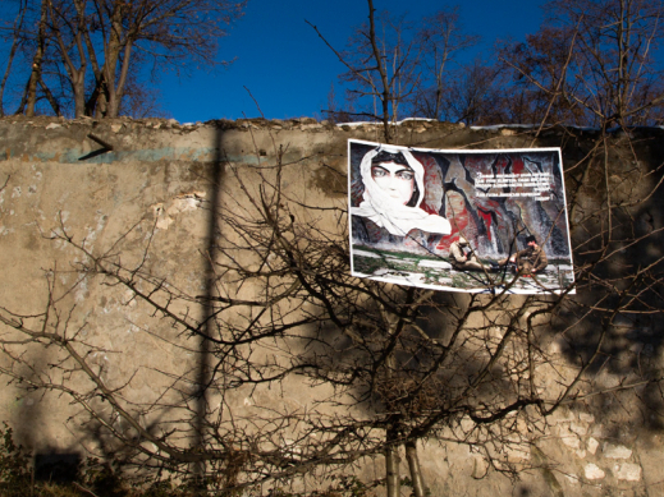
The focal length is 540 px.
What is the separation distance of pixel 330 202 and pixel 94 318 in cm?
195

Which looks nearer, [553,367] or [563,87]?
[563,87]

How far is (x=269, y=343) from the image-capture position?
3.88 m

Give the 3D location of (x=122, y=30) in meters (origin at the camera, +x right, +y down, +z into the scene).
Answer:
(-3.75, -3.90, 9.55)

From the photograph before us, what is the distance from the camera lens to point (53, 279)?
4045 mm

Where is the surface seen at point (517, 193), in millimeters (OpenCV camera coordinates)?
(787, -234, 2323)

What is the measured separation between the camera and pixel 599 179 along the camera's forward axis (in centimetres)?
402

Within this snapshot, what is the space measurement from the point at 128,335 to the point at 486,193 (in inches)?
110

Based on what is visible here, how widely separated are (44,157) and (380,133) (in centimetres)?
269

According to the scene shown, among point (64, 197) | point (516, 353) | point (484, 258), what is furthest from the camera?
point (64, 197)

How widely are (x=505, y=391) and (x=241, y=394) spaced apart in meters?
1.81

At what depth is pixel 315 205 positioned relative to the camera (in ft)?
13.2

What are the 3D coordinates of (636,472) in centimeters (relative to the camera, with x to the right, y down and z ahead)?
(201, 148, 365)

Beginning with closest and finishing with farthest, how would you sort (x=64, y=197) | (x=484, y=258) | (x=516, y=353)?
1. (x=484, y=258)
2. (x=516, y=353)
3. (x=64, y=197)

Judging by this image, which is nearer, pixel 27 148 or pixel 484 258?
pixel 484 258

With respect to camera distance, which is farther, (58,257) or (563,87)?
(58,257)

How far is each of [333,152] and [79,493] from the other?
3024 mm

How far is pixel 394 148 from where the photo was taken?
2.34m

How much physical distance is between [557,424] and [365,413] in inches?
50.9

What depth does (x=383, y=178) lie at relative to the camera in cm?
229

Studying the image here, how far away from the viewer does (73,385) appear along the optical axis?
3885mm

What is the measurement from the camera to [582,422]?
3725mm

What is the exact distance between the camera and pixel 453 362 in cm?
330
